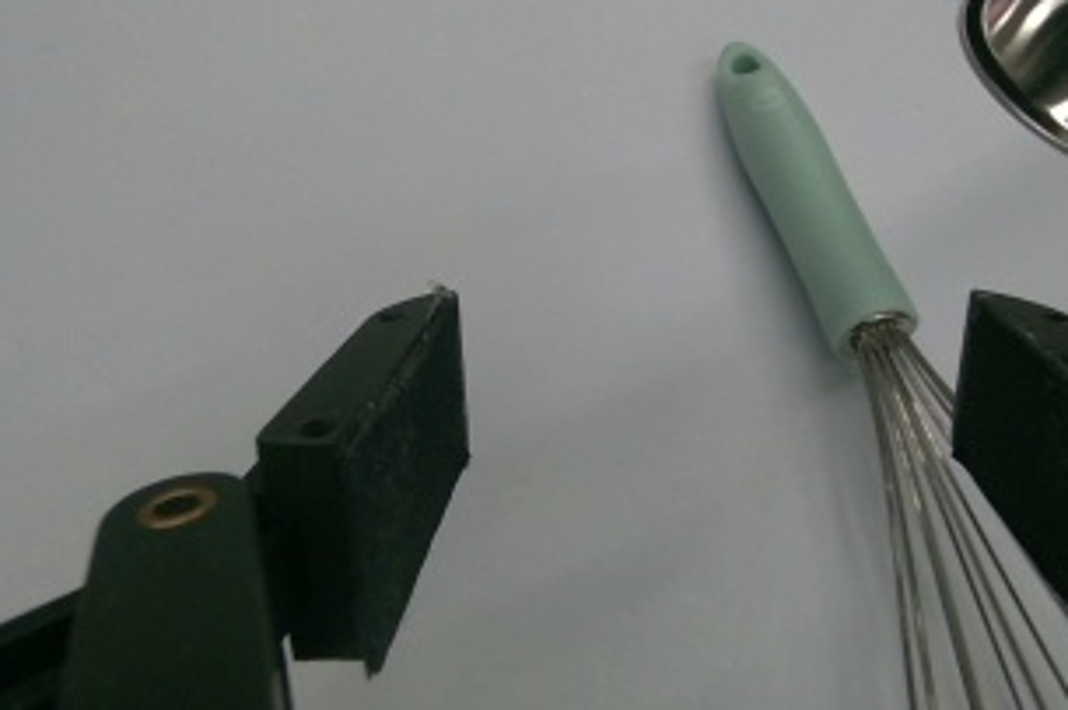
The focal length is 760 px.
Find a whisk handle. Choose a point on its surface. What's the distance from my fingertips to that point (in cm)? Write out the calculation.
Where the fingertips would meet: at (695, 348), depth ≈ 11.4 cm
Whisk handle: at (856, 288), depth ≈ 18.7 cm
Ahead = object depth - fingertip depth = 18.7 - 11.4 = 7.3 cm
Right of the fingertips ≈ 4.6 cm
Down from the fingertips ≈ -1.0 cm
Straight-line distance = sqrt(ahead^2 + right^2 + down^2) = sqrt(7.3^2 + 4.6^2 + (-1.0)^2) = 8.7 cm
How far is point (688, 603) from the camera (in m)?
0.16
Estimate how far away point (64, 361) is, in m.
0.18
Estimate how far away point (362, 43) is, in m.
0.26
